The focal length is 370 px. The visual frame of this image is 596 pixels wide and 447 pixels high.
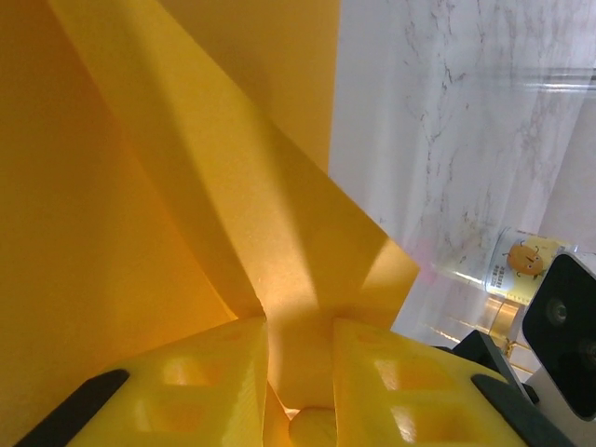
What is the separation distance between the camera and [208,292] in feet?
0.316

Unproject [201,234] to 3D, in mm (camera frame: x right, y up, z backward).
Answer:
(-22, -3, -84)

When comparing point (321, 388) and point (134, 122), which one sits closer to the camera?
point (134, 122)

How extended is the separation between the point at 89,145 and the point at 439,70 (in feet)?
0.507

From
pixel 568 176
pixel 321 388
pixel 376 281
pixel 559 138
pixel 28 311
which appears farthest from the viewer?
pixel 568 176

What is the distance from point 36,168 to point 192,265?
0.040 m

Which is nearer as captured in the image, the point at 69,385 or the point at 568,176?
the point at 69,385

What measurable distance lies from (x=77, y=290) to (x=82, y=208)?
0.016 metres

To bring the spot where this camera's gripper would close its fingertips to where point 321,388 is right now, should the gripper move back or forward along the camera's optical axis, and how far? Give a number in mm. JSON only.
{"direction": "forward", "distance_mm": 25}

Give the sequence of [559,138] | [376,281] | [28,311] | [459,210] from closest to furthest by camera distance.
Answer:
1. [28,311]
2. [376,281]
3. [459,210]
4. [559,138]

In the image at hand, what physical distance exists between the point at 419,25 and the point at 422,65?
0.016m

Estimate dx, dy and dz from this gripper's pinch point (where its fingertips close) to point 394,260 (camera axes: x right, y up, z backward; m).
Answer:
(0.026, 0.019, -0.004)

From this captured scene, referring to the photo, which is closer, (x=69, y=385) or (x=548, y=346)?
(x=69, y=385)

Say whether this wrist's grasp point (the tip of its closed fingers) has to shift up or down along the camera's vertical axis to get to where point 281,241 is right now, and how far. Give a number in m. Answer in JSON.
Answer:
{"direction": "up", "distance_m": 0.025}

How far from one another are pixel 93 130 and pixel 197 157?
0.019 m

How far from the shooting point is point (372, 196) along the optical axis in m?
0.149

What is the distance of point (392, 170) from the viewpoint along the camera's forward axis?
15.7 centimetres

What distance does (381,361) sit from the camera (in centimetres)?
6.8

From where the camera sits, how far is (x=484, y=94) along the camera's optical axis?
223 millimetres

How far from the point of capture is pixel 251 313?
97 millimetres

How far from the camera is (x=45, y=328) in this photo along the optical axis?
0.068 meters

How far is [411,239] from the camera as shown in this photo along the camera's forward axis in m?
0.193

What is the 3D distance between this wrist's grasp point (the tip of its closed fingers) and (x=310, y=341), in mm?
13

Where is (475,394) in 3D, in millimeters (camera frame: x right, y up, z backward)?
(29, -28, -58)

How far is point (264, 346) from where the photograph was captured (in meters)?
0.087

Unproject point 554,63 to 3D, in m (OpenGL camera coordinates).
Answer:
(0.256, 0.157, -0.358)

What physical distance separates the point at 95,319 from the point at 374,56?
115mm
